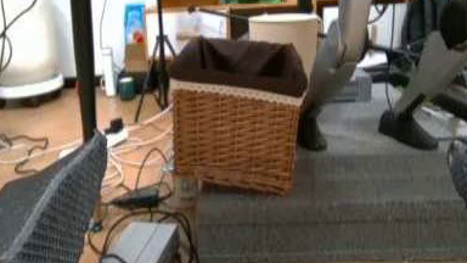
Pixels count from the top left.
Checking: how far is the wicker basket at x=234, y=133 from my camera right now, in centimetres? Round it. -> 93 centimetres.
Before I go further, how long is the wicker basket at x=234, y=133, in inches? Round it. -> 11 inches.
